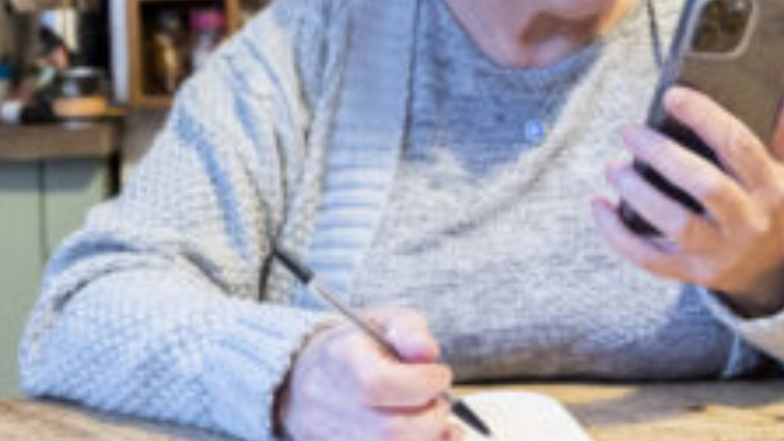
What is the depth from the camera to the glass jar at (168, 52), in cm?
262.3
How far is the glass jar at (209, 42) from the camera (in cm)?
260.2
